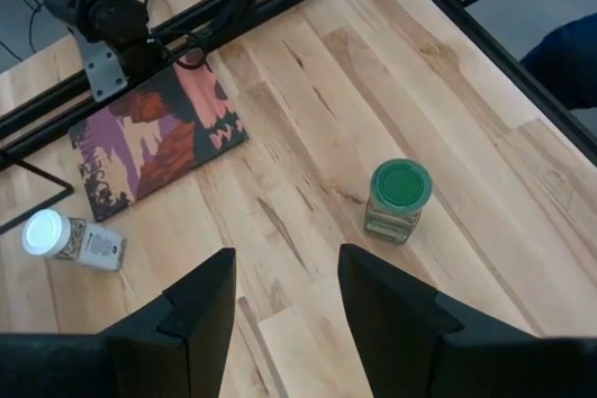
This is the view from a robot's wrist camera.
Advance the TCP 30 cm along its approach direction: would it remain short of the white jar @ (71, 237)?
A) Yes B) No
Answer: B
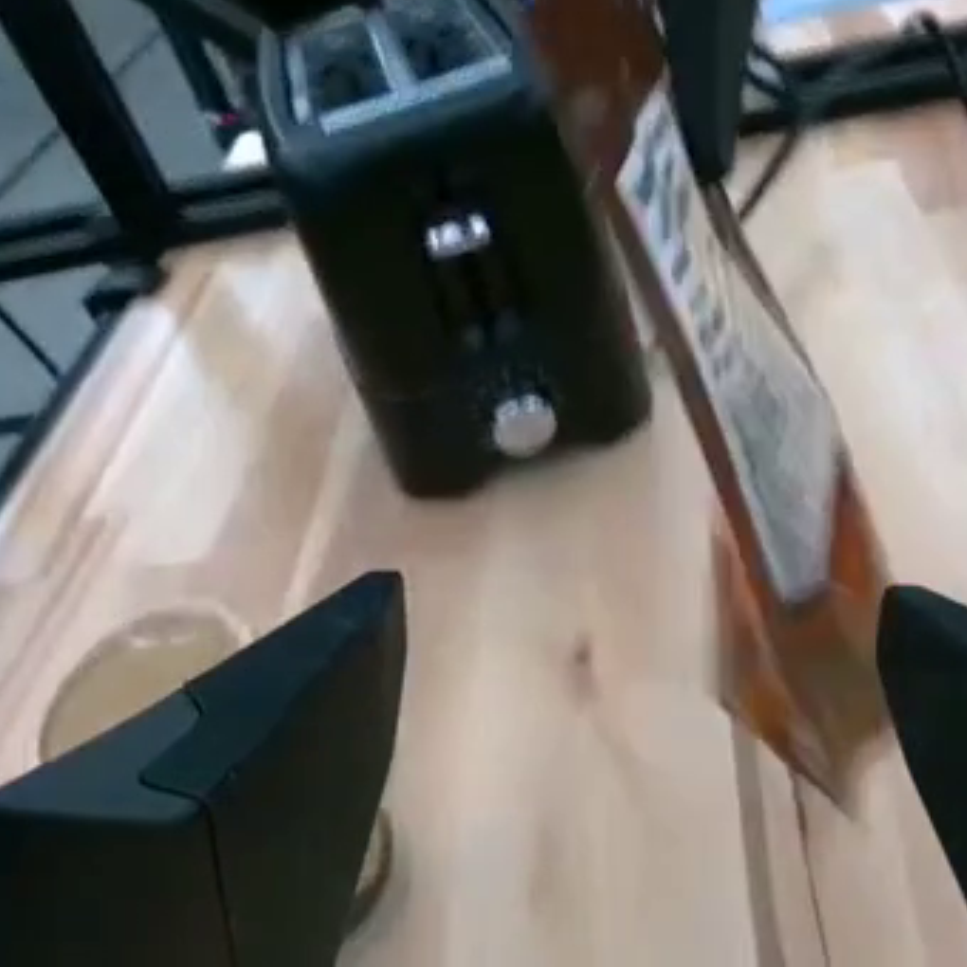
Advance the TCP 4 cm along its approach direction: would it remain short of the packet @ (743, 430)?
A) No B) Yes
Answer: A
